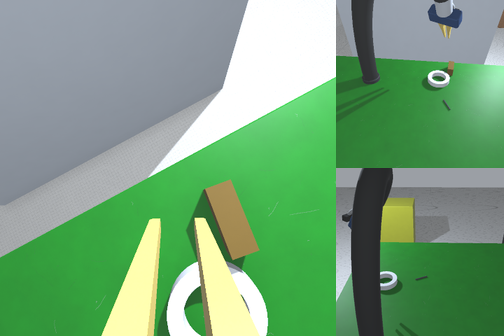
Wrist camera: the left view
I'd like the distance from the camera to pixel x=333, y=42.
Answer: 39.1 inches
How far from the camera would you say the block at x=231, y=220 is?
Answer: 9.4 inches
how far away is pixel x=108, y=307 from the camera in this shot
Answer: 11.1 inches
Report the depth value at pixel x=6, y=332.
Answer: 11.5 inches
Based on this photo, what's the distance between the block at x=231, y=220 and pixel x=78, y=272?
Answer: 8.3 inches
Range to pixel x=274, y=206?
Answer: 10.9 inches
